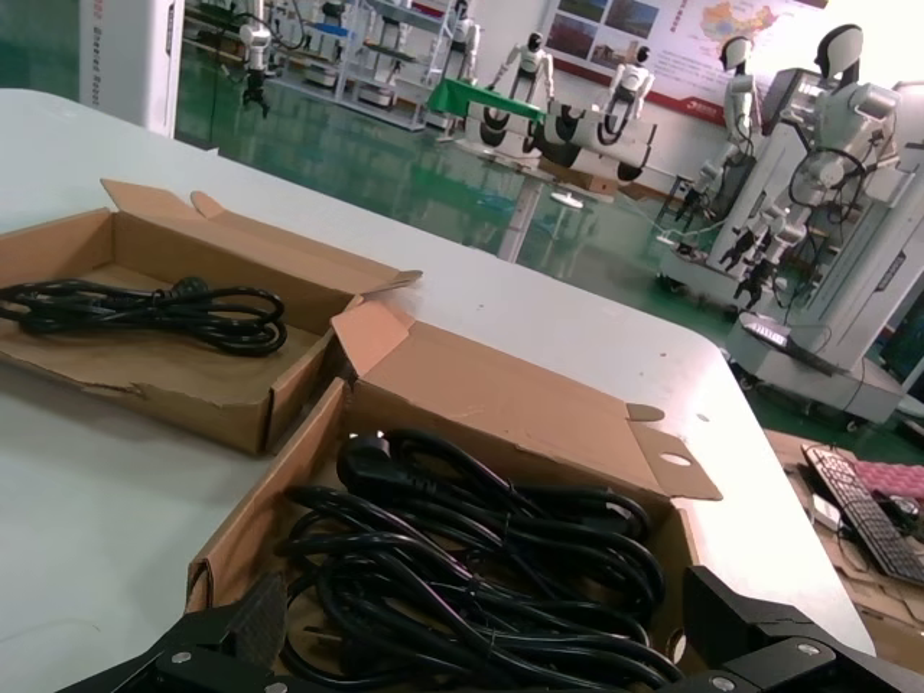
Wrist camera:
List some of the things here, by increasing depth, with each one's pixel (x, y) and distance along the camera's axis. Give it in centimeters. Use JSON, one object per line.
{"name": "black power cable", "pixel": [430, 569], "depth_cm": 28.8}
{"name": "open cardboard box", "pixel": [527, 422], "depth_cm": 41.9}
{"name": "black power cable", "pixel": [236, 321], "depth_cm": 45.0}
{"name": "open cardboard box", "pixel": [153, 240], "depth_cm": 50.3}
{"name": "black keyboard", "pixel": [891, 553], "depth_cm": 110.3}
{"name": "open cardboard box", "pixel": [591, 182], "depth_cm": 165.5}
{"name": "humanoid robot", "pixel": [853, 133], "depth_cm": 183.7}
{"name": "humanoid robot", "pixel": [741, 90], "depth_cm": 250.4}
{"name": "humanoid robot", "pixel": [631, 84], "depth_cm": 415.3}
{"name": "green cloth", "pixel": [454, 97], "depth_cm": 421.0}
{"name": "humanoid robot", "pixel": [534, 64], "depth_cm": 422.7}
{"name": "wall poster", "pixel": [588, 39], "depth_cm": 441.0}
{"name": "humanoid robot", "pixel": [461, 62], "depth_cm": 451.3}

